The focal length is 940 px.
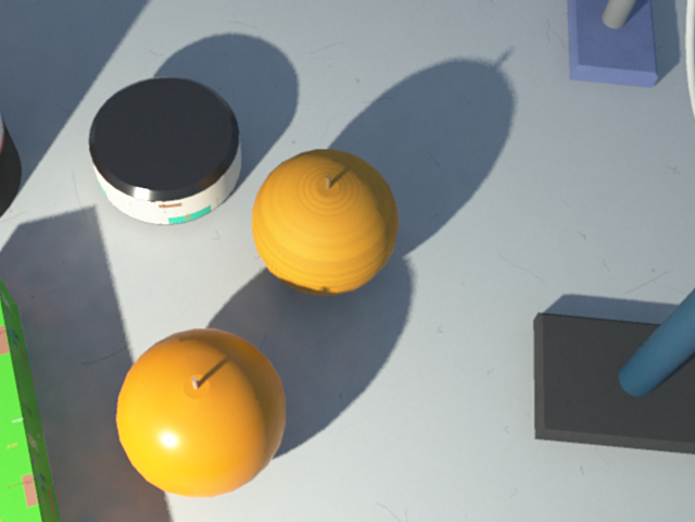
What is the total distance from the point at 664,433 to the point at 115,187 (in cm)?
32.2

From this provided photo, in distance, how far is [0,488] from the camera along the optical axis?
0.428 m

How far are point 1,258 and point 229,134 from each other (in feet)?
0.479

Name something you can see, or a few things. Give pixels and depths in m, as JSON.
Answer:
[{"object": "can", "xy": [166, 149], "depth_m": 0.527}]

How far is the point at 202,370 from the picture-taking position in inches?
16.90

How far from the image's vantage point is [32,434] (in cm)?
45.3

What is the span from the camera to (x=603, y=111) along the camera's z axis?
1.973ft

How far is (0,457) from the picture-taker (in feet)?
1.425

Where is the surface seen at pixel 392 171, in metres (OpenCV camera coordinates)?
(0.027, -0.054, 0.571)

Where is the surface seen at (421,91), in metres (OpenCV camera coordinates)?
(0.047, -0.108, 0.600)

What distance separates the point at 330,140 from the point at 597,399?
220mm

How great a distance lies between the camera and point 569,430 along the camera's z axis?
1.605ft

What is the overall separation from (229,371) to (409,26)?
0.297 metres

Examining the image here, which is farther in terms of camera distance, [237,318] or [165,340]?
[237,318]

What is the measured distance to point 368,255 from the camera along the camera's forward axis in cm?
48.4

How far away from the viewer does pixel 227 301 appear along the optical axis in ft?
1.726
